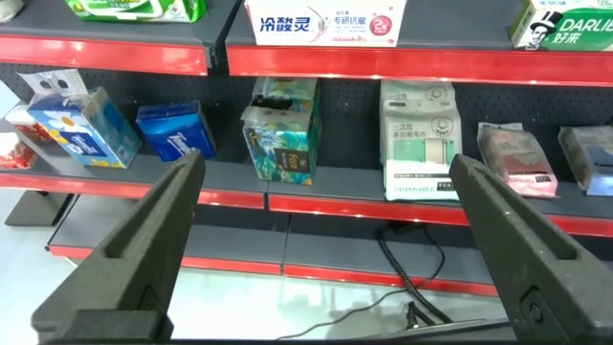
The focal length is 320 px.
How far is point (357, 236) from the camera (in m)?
1.09
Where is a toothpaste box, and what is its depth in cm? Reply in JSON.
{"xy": [173, 125], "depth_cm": 72.7}
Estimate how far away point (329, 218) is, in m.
1.12
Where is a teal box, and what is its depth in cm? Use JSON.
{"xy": [282, 132], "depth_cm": 62.1}
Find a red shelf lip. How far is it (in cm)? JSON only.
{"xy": [135, 57], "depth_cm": 45.0}
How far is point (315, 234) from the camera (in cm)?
110.0
